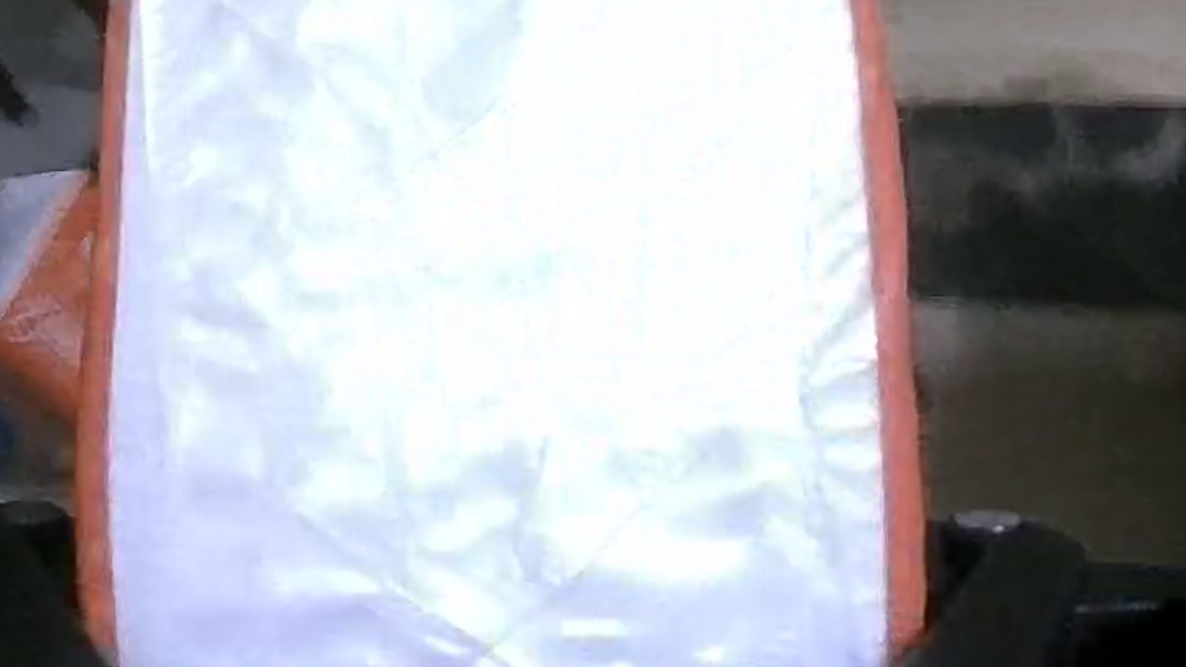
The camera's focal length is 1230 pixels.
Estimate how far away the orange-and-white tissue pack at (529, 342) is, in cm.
9.6
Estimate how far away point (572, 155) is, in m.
0.10
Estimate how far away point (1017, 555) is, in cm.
8.8
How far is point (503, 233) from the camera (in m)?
0.09
